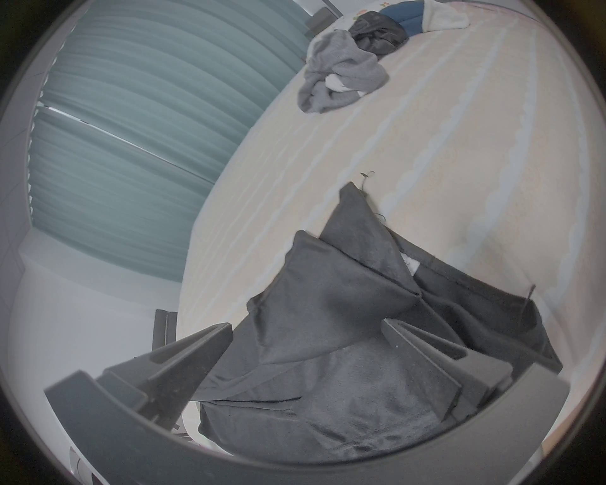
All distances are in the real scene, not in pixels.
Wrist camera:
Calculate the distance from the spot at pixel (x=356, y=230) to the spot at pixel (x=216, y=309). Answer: roughly 36.8 cm
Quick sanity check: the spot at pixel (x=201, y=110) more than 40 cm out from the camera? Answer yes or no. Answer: yes
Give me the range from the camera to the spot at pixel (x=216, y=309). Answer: roughly 34.8 cm
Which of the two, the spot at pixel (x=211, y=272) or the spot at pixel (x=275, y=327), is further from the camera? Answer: the spot at pixel (x=211, y=272)
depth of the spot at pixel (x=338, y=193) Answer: roughly 19.2 cm
